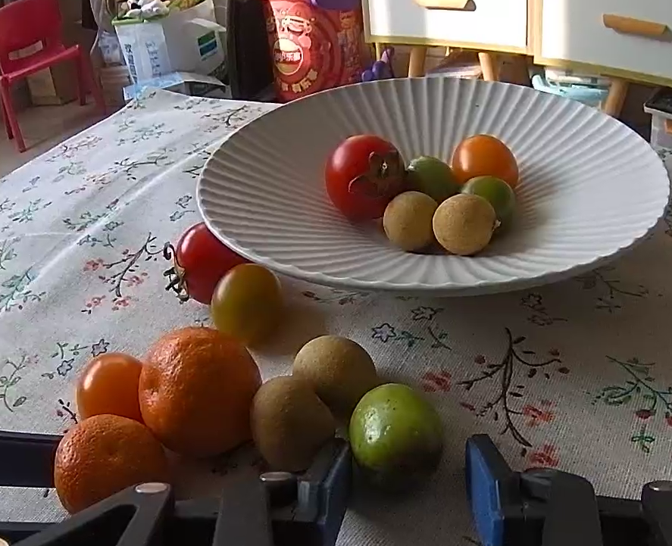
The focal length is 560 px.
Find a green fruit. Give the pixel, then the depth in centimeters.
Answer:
(396, 434), 13.6 centimeters

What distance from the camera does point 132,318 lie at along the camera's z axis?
241 millimetres

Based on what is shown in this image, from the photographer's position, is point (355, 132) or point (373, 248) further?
point (355, 132)

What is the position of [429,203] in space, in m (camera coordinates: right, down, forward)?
(0.038, -0.029, 0.228)

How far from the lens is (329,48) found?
1316 millimetres

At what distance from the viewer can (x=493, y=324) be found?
0.20 metres

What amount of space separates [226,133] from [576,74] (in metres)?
0.84

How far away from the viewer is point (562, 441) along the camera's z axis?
6.10 inches

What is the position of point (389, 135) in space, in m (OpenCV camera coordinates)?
(0.028, -0.076, 0.304)

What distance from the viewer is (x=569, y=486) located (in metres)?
0.09

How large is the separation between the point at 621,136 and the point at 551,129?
4.2 centimetres

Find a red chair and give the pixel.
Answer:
(31,56)

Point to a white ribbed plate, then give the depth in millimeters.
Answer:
[601,229], 199 millimeters

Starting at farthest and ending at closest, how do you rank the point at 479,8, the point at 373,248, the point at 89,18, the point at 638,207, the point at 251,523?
the point at 89,18
the point at 479,8
the point at 373,248
the point at 638,207
the point at 251,523

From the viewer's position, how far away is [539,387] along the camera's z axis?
0.569 ft

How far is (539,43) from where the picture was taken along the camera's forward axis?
967 mm

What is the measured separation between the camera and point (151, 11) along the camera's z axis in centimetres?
140.1

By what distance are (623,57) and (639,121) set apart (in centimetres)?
17.5

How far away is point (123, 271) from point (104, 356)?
0.10 metres

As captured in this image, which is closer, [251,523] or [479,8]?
[251,523]
